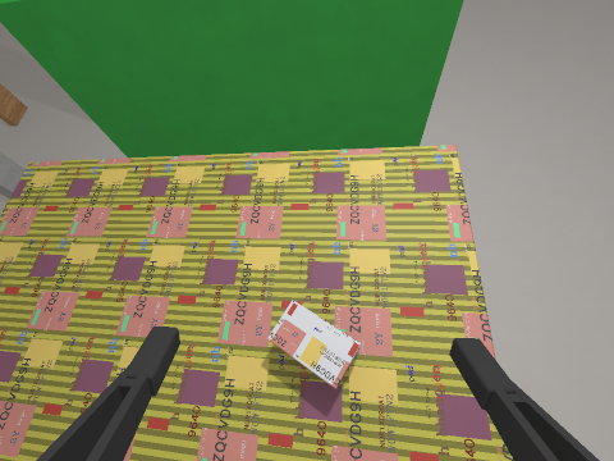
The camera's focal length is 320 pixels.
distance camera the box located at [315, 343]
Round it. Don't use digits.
thirty-five centimetres
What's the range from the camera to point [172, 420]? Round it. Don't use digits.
thirty-seven centimetres
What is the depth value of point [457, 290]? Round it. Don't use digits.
forty centimetres
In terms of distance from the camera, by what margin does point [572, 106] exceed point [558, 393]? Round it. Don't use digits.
fifty centimetres
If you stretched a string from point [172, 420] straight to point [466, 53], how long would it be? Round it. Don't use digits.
two hundred fourteen centimetres
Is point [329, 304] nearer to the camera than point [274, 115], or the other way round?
point [329, 304]
